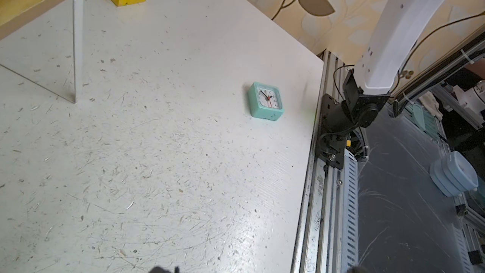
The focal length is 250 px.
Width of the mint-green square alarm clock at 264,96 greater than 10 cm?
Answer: no
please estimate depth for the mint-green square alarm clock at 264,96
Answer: I'd say 48.2 cm.
